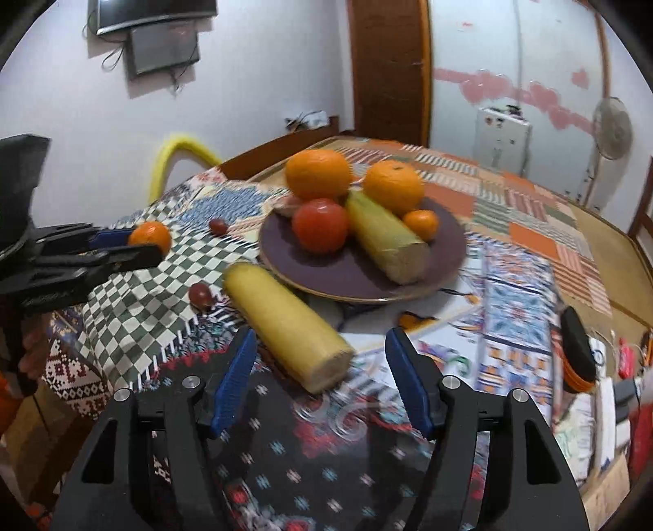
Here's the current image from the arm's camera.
In a left-right mirrored copy of the photo, which side of the red tomato at pixel 320,224 is the small orange at pixel 423,221 on, right or left?
Answer: Left.
If a robot asked for the rightmost of the small orange at pixel 423,221 and the red tomato at pixel 320,224 picked the small orange at pixel 423,221, did it make a mistake?
Answer: No.
